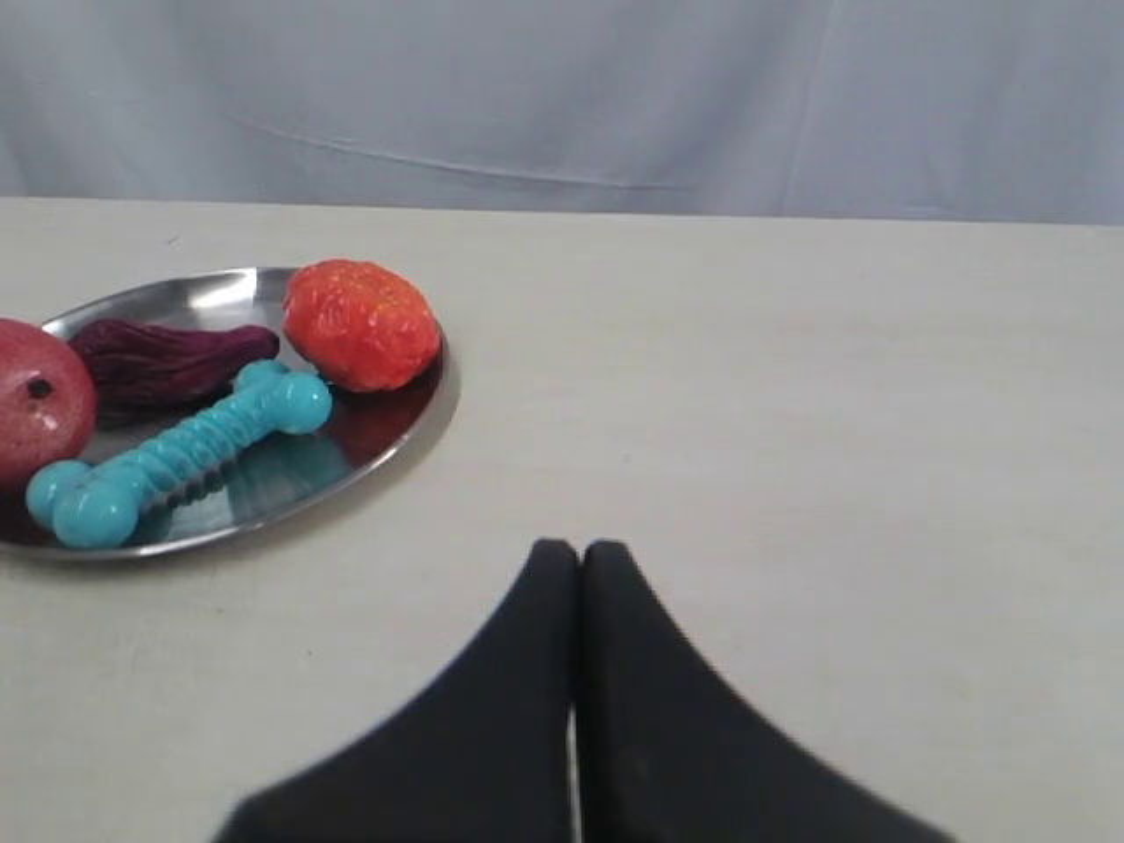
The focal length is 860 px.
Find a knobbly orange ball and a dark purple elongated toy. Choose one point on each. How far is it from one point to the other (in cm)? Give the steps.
Knobbly orange ball: at (359, 324), depth ≈ 46.3 cm
Dark purple elongated toy: at (167, 352), depth ≈ 46.1 cm
Difference across the image ≈ 10.1 cm
Depth difference = 46.3 − 46.1 = 0.2 cm
Distance = √(difference across the image² + depth difference²) = √(10.1² + 0.2²) = 10.1 cm
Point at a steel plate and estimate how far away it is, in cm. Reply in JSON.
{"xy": [378, 441], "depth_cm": 43.8}
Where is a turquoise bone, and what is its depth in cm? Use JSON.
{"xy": [180, 452], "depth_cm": 40.7}
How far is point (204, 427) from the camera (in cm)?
41.9
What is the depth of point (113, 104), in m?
1.100
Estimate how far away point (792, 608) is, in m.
0.353
